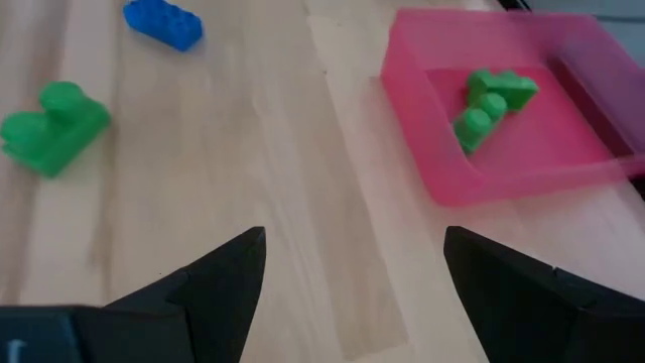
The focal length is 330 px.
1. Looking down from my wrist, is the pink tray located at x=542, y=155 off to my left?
no
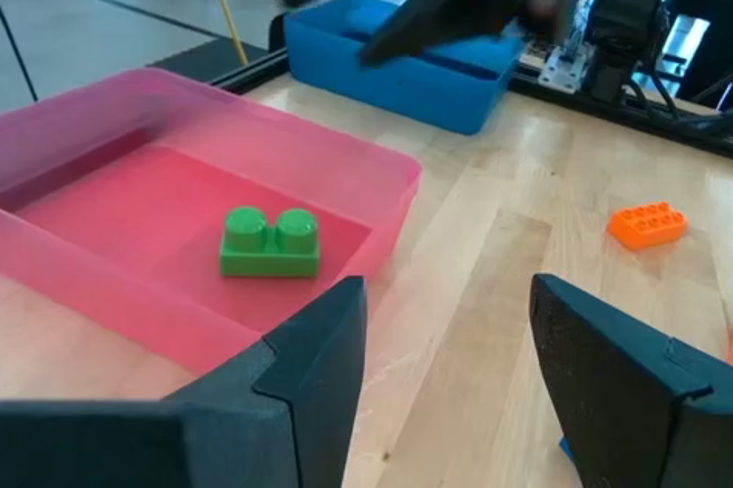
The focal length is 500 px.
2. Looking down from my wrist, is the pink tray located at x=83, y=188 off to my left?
yes
